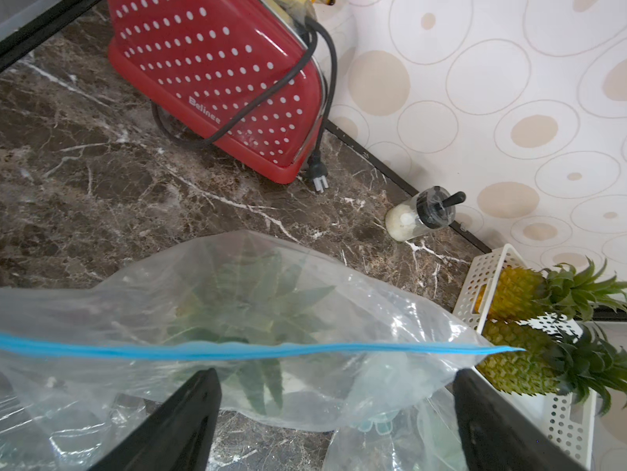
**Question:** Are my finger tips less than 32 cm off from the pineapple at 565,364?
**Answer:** no

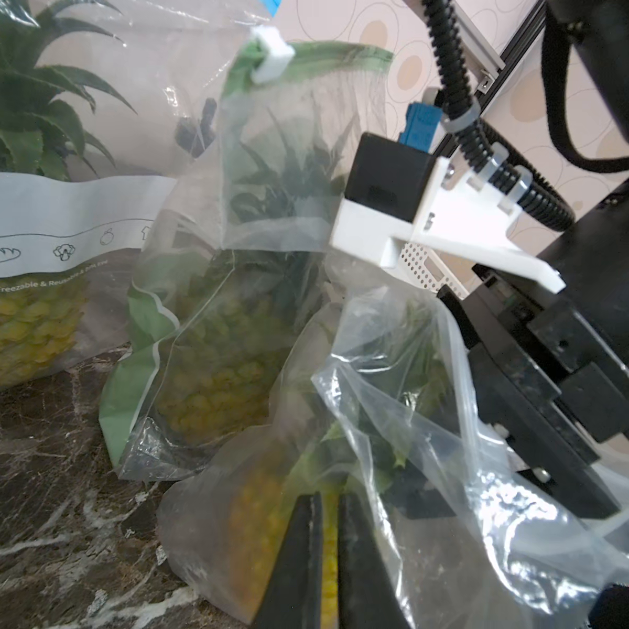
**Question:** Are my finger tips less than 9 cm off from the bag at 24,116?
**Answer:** no

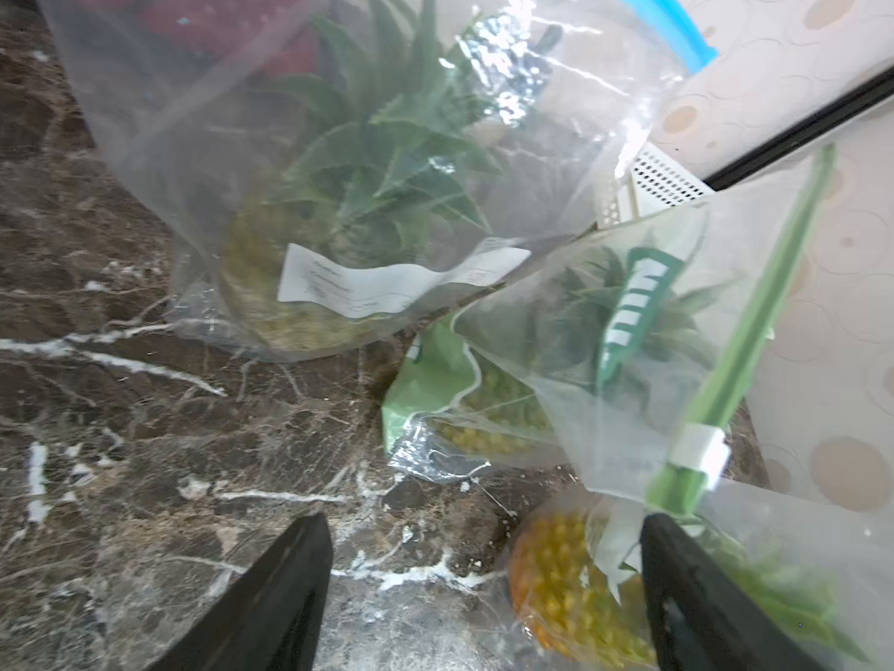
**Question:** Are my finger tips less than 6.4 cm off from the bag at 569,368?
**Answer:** no

